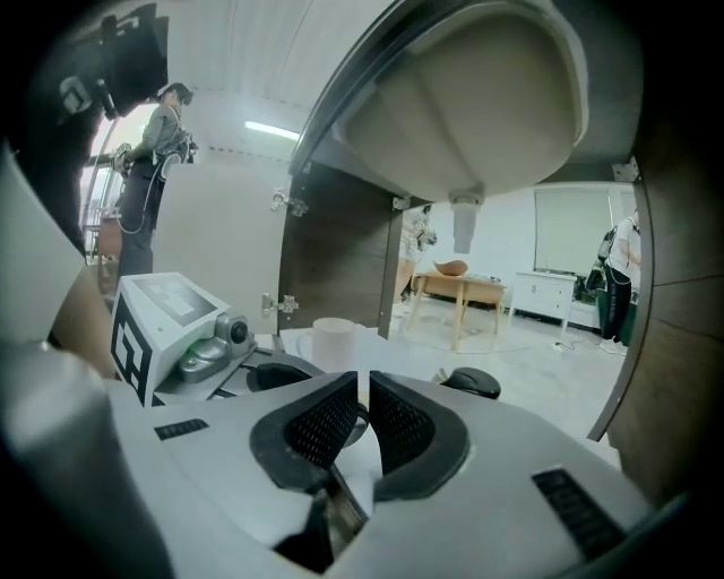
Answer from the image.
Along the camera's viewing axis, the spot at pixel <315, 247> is 506 mm out.
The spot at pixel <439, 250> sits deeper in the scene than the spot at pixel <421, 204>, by 3495 mm.
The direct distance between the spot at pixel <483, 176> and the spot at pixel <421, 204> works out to 397 mm.
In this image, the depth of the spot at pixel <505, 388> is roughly 549 mm.
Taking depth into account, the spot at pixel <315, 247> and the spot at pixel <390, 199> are 368 mm apart.
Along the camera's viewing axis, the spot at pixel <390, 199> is 633 mm out.
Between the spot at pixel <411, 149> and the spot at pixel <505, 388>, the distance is 911 mm.
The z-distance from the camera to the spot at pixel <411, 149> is 231 mm.
